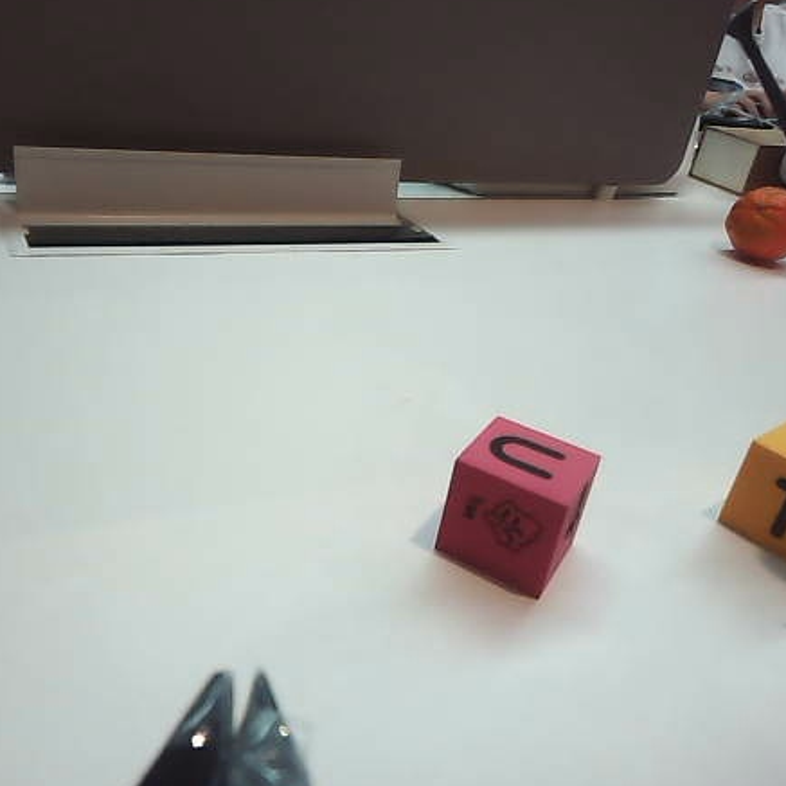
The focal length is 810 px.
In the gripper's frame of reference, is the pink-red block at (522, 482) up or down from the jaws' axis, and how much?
down 0.124 meters
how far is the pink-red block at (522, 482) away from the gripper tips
approximately 0.263 meters
